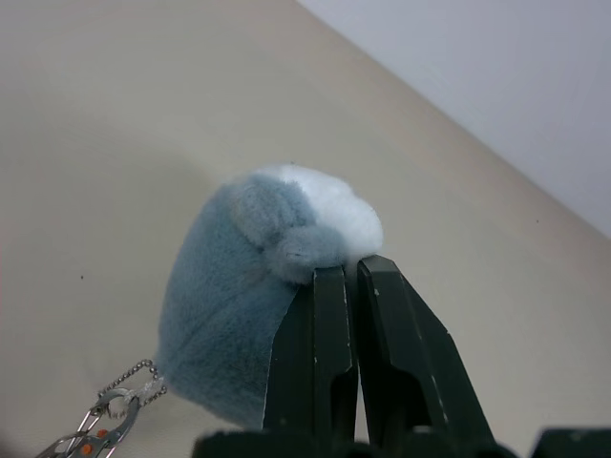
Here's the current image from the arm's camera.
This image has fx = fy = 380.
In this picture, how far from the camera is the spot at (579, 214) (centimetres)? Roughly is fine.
52 cm

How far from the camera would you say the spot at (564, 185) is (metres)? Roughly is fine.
0.50 m

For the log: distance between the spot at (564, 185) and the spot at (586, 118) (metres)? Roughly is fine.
0.09 m

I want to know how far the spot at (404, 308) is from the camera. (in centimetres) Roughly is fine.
7 cm

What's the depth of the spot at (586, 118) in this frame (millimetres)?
450 mm

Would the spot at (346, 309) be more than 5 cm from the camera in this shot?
yes

